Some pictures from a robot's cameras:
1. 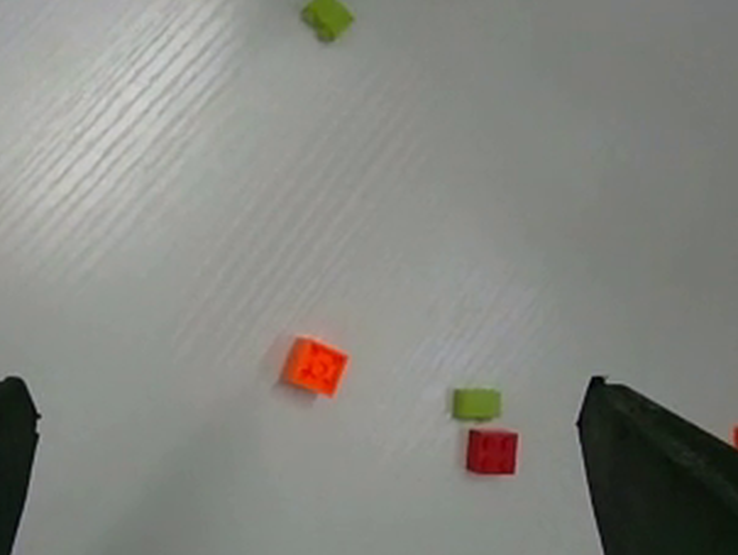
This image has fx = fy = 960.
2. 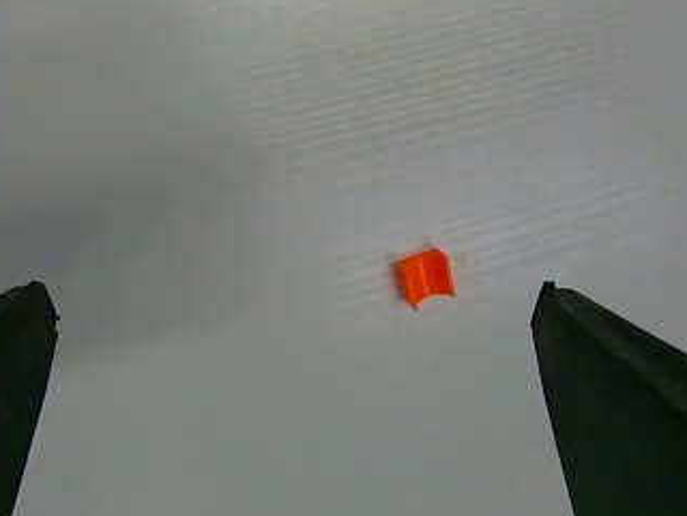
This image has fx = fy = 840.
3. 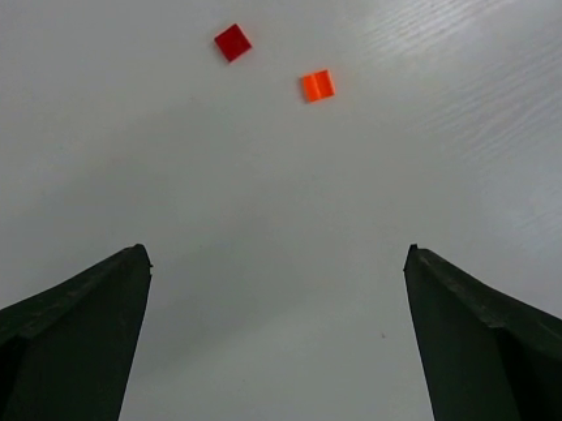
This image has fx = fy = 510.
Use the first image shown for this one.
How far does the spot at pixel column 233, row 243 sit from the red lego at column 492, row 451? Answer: ~0.124 m.
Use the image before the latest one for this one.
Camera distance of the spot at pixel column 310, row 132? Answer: ~0.264 m.
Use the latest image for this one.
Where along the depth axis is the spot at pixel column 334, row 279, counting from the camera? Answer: ~0.331 m.
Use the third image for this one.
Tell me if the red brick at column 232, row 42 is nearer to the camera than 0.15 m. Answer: Nope.
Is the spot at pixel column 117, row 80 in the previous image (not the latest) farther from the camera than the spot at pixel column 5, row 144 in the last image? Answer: Nope.
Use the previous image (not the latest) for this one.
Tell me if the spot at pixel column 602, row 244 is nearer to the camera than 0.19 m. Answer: Nope.
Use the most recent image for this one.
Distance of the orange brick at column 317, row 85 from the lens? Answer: ~0.299 m.
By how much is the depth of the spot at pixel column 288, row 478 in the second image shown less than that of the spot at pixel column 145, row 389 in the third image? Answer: 0.053 m.
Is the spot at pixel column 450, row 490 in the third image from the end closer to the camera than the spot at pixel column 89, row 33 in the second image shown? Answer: Nope.
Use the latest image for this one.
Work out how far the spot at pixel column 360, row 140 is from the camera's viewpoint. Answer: ~0.308 m.
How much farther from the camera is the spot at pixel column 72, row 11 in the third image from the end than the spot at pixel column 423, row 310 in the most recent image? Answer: 0.181 m.
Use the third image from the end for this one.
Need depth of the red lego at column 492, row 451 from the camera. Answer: ~0.360 m.
